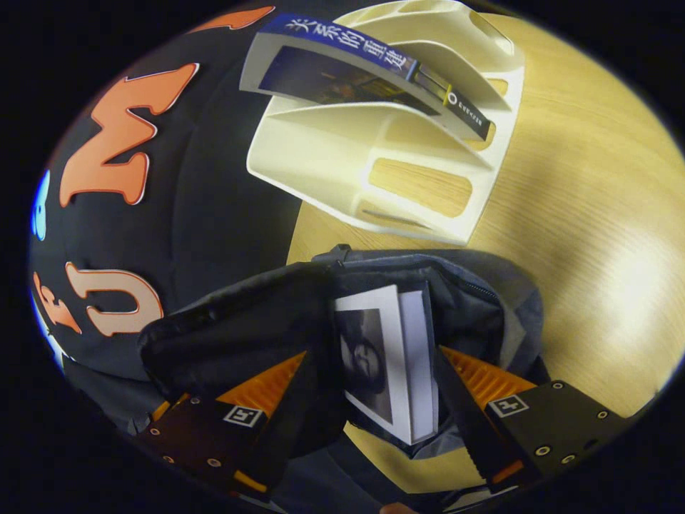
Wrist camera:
the spot at pixel <486, 125> vs the spot at pixel <293, 121> nearer camera = The spot at pixel <486, 125>
the spot at pixel <522, 387> depth value = 0.065 metres
the spot at pixel <193, 295> observed depth = 0.519 metres
